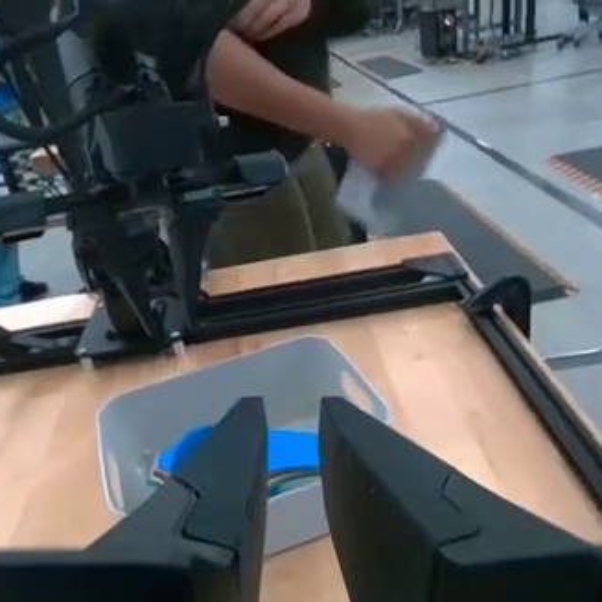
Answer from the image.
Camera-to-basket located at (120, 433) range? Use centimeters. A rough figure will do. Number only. 47
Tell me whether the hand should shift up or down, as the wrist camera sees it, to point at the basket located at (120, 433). down
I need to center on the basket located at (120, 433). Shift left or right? left
